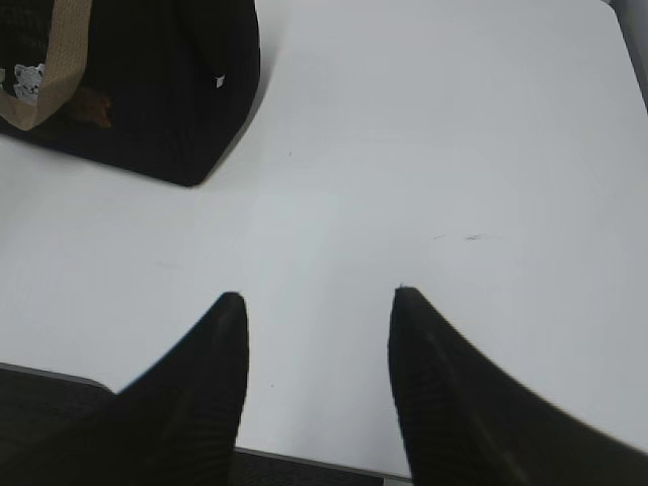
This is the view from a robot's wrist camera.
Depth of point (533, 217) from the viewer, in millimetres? approx. 396 mm
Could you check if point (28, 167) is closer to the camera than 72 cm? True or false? true
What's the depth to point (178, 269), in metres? approx. 0.362 m
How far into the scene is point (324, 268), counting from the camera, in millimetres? approx. 365 mm
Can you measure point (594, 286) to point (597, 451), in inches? approx. 13.4 in
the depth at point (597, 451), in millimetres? approx. 62 mm
